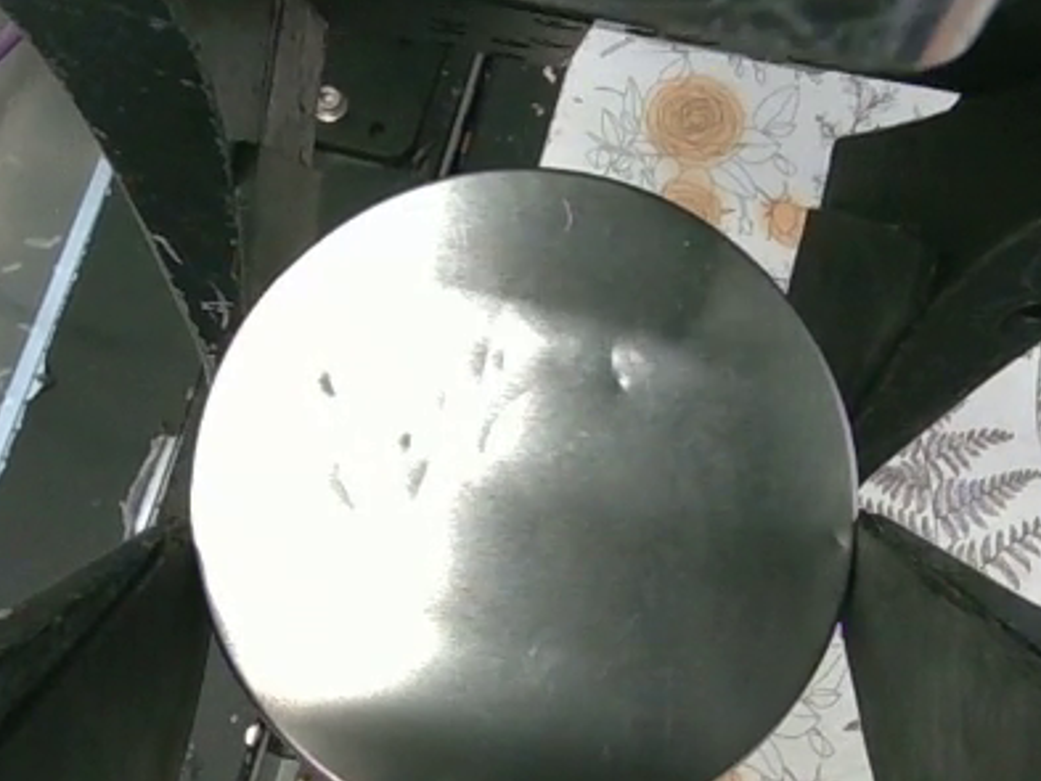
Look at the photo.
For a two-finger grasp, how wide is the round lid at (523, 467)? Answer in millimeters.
80 mm.

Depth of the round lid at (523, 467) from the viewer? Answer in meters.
0.139 m.

